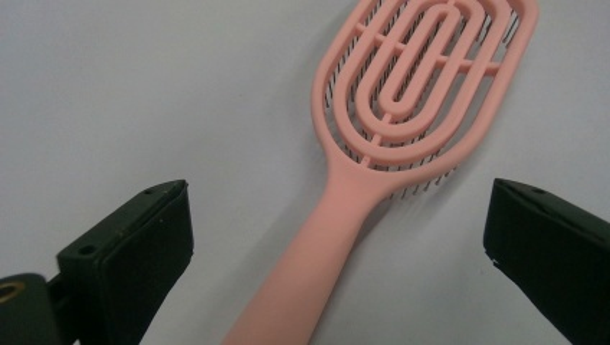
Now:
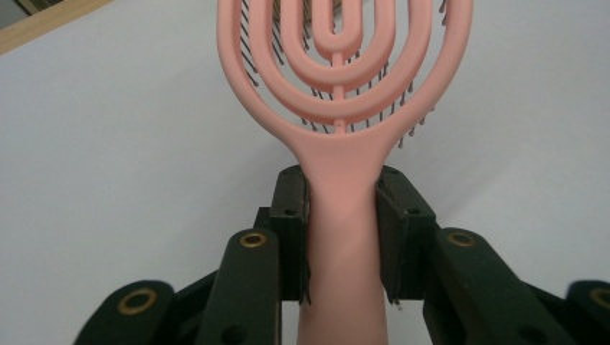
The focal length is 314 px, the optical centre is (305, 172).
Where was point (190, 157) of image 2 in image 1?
[215, 72]
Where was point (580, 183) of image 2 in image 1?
out of view
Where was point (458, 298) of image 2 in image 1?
on the gripper
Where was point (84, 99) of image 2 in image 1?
[69, 24]
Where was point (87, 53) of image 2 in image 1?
out of view
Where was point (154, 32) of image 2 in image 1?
out of view
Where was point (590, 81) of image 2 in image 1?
out of view
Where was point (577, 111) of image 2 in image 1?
out of view
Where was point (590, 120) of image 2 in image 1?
out of view
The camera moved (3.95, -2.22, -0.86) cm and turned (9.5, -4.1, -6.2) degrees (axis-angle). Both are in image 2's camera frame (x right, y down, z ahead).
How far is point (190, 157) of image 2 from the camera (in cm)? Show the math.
In image 1: (215, 72)
Lens distortion: small
Corrected for the turn = (215, 72) rotated by (-9.5, 4.1, 6.2) degrees = (250, 121)
Parallax in x = 250 - 190 = 60 px
Pixels from centre = 250 - 305 = -55 px
Depth = (focal length · move right - pixels from centre · move ahead) / parallax = (314 · 3.95 - (-55) · (-0.86)) / 60 = (1240.3 - 47.3) / 60 = 1193 / 60 = 19.9 cm
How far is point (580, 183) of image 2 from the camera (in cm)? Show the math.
In image 1: out of view, so can't triangulate
Depth by eye ≈ 16.2 cm
